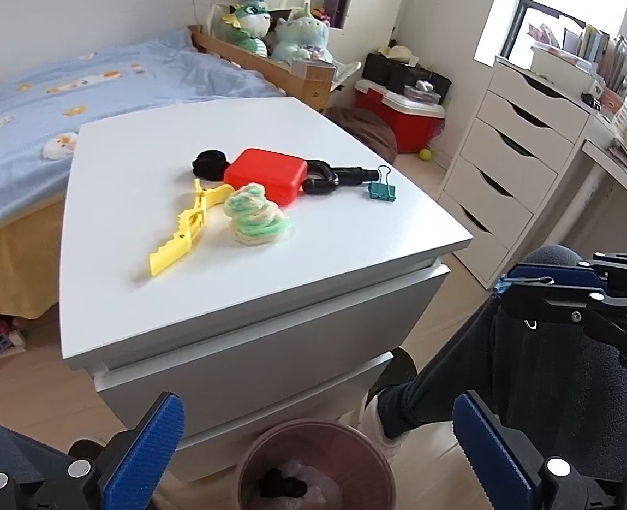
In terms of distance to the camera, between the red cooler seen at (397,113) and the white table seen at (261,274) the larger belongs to the red cooler.
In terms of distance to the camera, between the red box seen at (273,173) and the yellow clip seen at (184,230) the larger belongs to the red box.
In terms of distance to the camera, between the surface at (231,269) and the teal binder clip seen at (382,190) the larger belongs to the teal binder clip seen at (382,190).
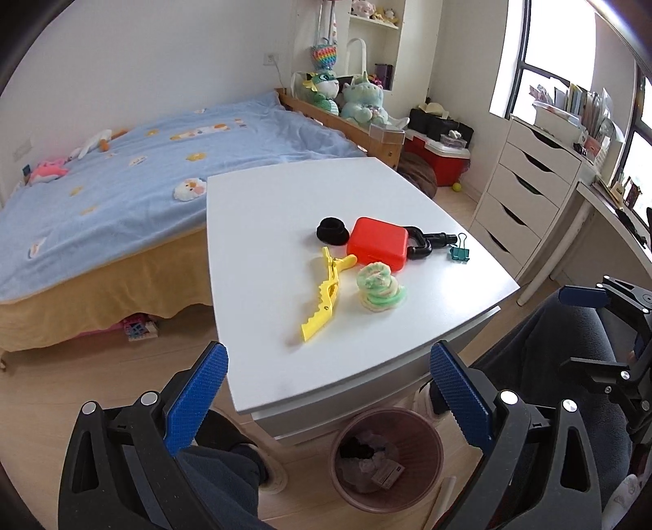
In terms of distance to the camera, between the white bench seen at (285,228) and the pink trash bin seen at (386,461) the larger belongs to the pink trash bin.
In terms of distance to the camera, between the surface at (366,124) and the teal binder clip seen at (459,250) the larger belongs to the surface at (366,124).
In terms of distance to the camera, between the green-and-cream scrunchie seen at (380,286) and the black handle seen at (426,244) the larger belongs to the black handle.
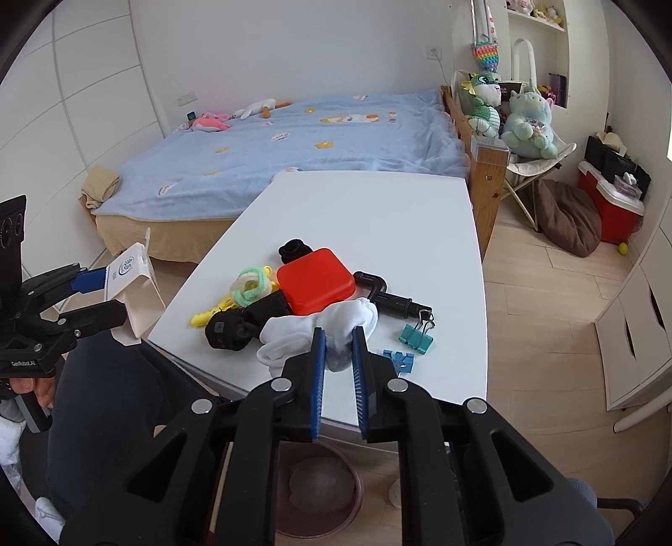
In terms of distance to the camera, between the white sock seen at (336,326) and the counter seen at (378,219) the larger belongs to the counter.
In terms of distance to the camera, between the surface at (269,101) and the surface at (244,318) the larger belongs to the surface at (269,101).
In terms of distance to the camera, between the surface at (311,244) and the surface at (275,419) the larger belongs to the surface at (311,244).
